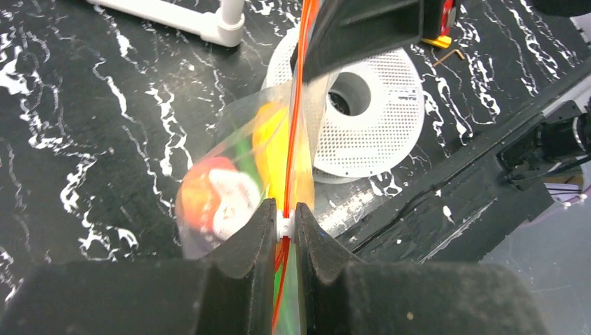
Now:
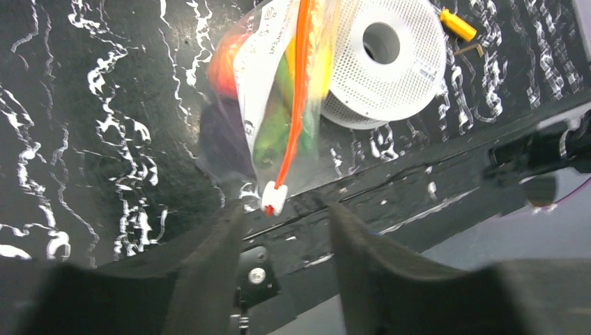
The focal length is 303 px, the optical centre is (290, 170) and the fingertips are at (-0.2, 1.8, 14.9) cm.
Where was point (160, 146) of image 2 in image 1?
[150, 248]
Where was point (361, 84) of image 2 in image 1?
[351, 147]
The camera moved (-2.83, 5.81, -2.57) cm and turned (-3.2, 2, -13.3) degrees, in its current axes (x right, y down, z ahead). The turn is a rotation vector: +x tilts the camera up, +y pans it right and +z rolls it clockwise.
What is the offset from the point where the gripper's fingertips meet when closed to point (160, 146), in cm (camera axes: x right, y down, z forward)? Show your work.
In image 1: (150, 248)
Lens distortion: small
Without the rotation = (150, 248) rotated by (3.2, -2, 13.3) degrees = (126, 196)
Shift in y = 196 − 146 = 50 px
Pixels from centre = 196 − 170 = 26 px
Depth = (focal length × move down − pixels from centre × move ahead) / shift = (303 × 5.81 − 26 × (-2.57)) / 50 = (1760.43 − (-66.82)) / 50 = 1827.25 / 50 = 36.5 cm
Right of the camera = (x − centre x) × depth / focal length = (160 − 290) × 36.5 / 303 = -15.7 cm
Down from the camera = (y − centre y) × depth / focal length = (146 − 170) × 36.5 / 303 = -2.9 cm
Offset = (right, down, depth) − fingertips = (-15.7, -2.9, 36.5) − (-0.2, 1.8, 14.9) = (-15.5, -4.7, 21.6) cm
Between the fingers? no
